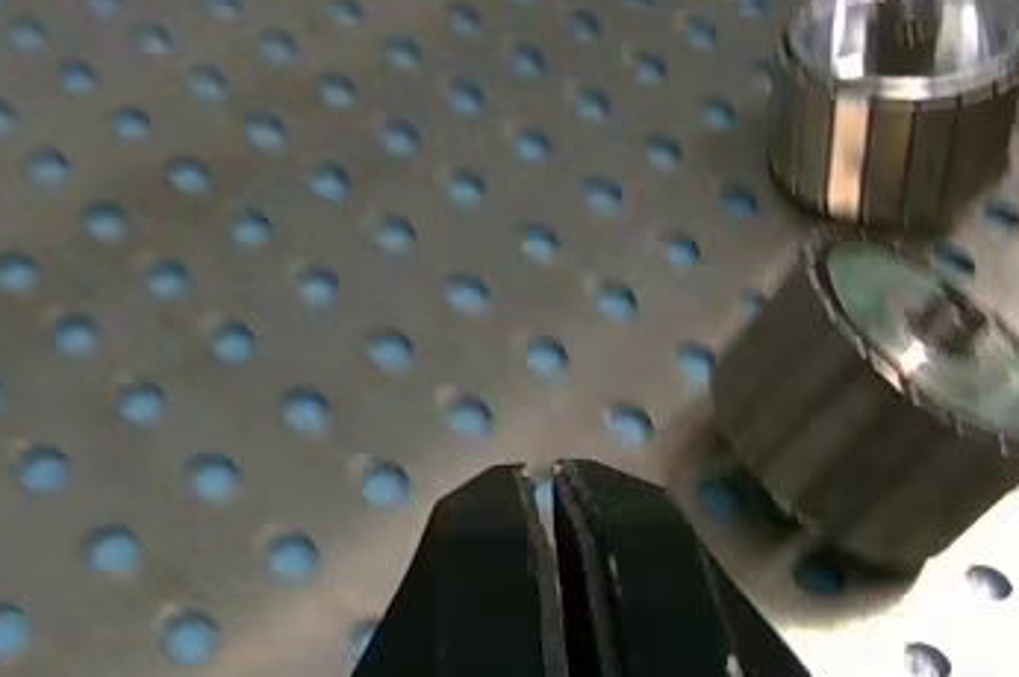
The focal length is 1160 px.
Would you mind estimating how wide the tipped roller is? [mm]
36

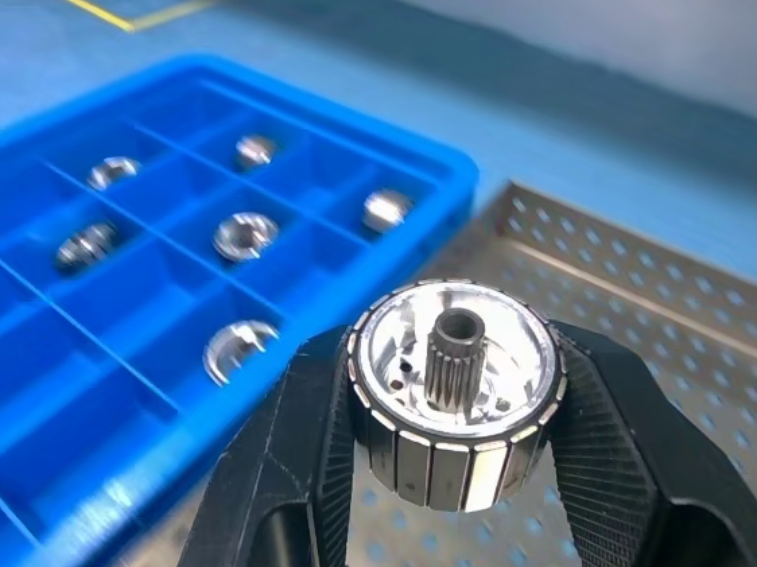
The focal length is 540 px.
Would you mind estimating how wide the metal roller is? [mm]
31

